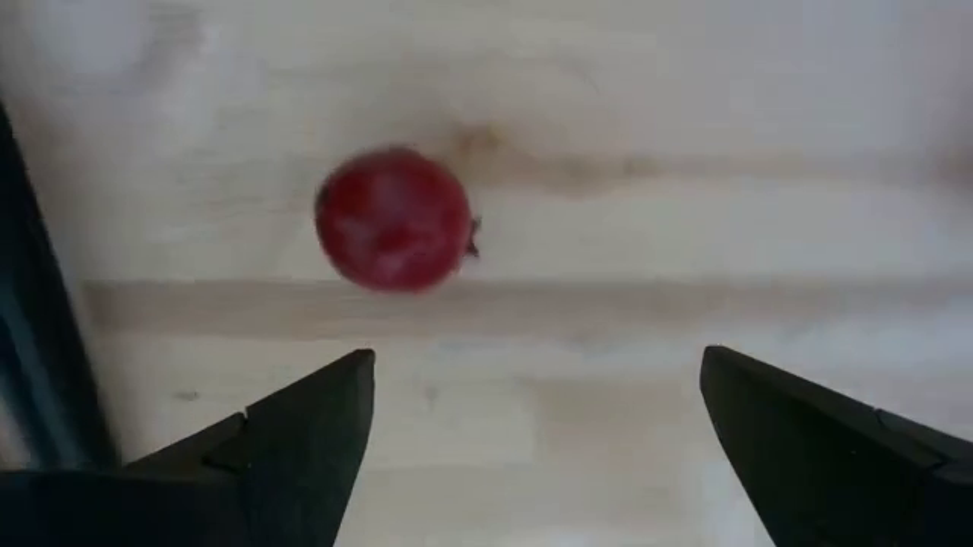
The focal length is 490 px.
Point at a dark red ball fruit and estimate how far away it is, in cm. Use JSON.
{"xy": [393, 213], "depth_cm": 14.8}
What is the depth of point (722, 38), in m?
0.170
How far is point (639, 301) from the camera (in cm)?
20.9
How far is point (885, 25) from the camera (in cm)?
17.0
